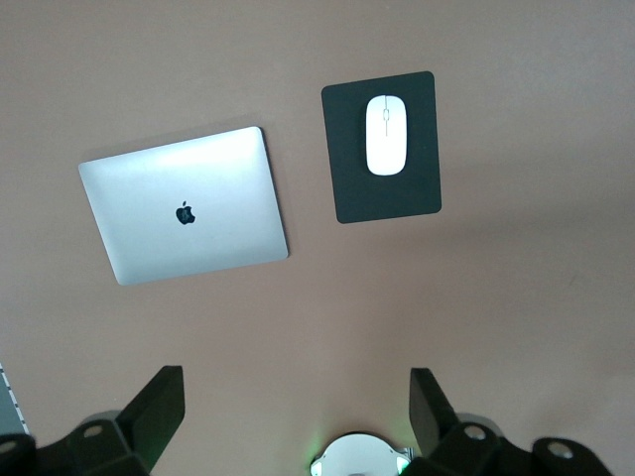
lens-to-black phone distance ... Not in the image.
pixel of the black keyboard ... No black keyboard visible.
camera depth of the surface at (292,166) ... 599 millimeters.
